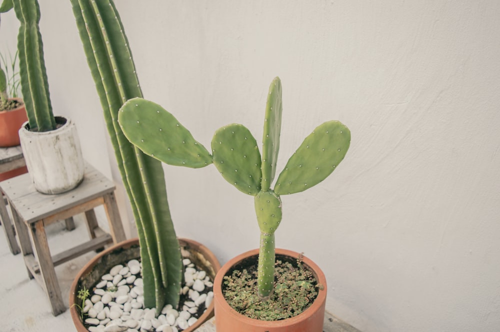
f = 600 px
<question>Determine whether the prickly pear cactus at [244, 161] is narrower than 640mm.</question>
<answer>yes</answer>
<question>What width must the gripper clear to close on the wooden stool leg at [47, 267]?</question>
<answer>38mm</answer>
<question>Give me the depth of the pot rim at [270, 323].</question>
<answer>1135mm</answer>
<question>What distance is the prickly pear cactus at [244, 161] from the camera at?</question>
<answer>1139mm</answer>
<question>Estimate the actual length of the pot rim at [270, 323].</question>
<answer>230mm</answer>
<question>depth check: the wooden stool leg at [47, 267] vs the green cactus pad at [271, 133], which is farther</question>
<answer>the wooden stool leg</answer>
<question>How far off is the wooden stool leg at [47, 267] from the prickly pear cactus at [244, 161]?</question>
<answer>867mm</answer>
